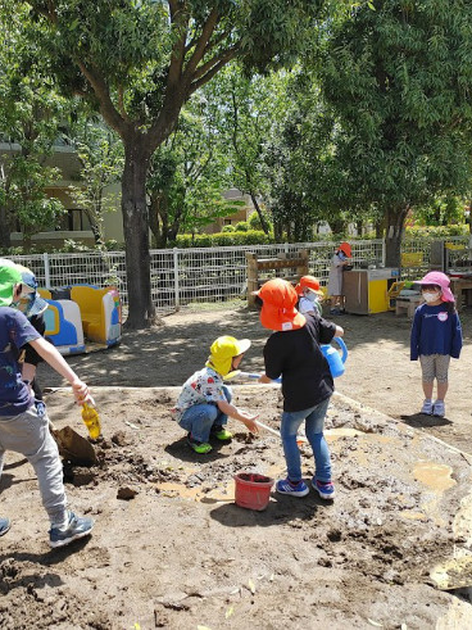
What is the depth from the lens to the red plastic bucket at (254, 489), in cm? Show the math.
Edges: (234, 484), (273, 484)
Physical size parallel to the image plane: about 25.6 cm
Size in pixels = 273 - 234 = 39 px
Focal length: about 580 px
Depth = focal length * physical size / size in pixels = 580 * 25.6 / 39 = 380.7 cm
